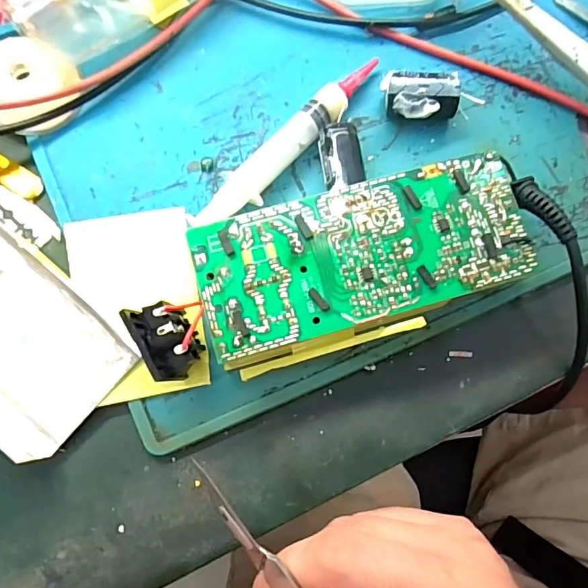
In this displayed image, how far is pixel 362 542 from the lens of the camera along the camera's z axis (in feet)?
0.46

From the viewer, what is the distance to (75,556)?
190mm

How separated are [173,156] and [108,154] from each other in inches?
1.15

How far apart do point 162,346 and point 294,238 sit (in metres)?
0.07

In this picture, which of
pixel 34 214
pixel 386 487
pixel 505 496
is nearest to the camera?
pixel 34 214

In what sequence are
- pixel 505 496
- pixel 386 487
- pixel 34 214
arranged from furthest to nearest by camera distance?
pixel 505 496
pixel 386 487
pixel 34 214

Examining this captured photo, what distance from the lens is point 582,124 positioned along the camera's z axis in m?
0.22

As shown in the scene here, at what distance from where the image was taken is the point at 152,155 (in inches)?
9.08

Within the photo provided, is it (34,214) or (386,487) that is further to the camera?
(386,487)

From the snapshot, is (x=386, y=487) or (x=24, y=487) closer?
(x=24, y=487)

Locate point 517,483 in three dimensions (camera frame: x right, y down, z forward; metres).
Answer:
(0.226, 0.192, 0.442)

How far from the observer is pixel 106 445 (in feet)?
0.66

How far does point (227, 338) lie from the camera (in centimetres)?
18.4

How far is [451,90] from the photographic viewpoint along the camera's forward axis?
212 millimetres

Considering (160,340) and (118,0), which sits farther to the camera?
(118,0)

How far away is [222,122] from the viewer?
9.19 inches

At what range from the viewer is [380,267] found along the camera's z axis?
18.8 cm

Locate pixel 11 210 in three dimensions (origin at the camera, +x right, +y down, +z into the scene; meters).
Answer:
(-0.125, -0.036, 0.229)

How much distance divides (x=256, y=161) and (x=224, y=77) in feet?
0.17

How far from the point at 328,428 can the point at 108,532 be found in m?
0.10

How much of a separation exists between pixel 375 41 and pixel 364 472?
7.98 inches

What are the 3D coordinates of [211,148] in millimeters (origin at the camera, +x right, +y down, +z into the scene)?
(-37, -66, 230)
